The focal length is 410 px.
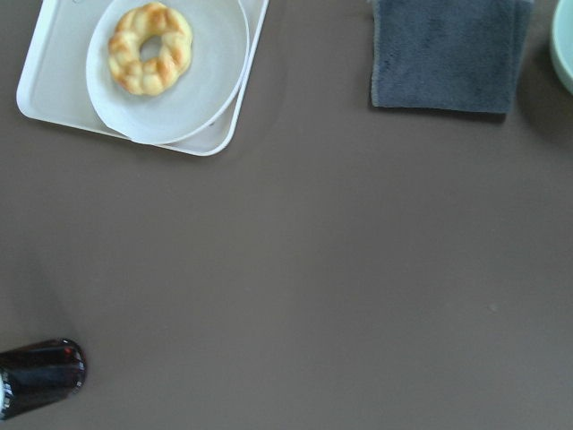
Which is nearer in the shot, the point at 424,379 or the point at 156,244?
the point at 424,379

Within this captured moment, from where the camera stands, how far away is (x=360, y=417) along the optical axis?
37.4 centimetres

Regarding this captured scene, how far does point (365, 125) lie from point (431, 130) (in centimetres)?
6.2

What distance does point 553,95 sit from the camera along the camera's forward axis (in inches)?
14.20

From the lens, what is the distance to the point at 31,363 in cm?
40.9

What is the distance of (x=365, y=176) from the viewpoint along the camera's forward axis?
398mm

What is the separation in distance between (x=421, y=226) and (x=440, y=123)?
9.8 centimetres

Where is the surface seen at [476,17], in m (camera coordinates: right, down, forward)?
(0.175, -0.181, 0.381)

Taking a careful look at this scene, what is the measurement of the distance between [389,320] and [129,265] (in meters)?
0.284

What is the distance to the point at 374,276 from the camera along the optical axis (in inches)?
15.16

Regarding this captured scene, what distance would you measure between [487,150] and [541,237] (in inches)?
3.46

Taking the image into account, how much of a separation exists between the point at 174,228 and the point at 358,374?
0.786 feet

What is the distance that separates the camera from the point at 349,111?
410mm

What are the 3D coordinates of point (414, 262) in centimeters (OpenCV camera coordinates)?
(11.5, 4.4, 37.7)

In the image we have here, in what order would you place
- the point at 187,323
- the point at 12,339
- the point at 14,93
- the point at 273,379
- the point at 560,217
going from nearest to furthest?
the point at 560,217 → the point at 273,379 → the point at 187,323 → the point at 12,339 → the point at 14,93

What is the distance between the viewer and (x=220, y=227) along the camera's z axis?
43.5 centimetres

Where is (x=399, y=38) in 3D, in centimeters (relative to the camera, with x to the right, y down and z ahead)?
(10.8, -16.9, 40.0)

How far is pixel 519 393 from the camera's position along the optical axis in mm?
342

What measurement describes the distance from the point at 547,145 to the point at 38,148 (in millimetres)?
561

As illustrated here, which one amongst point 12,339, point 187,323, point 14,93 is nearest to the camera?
point 187,323

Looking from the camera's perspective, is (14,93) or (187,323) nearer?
(187,323)

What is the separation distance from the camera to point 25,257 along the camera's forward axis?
0.502m

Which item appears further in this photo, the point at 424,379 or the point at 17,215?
the point at 17,215
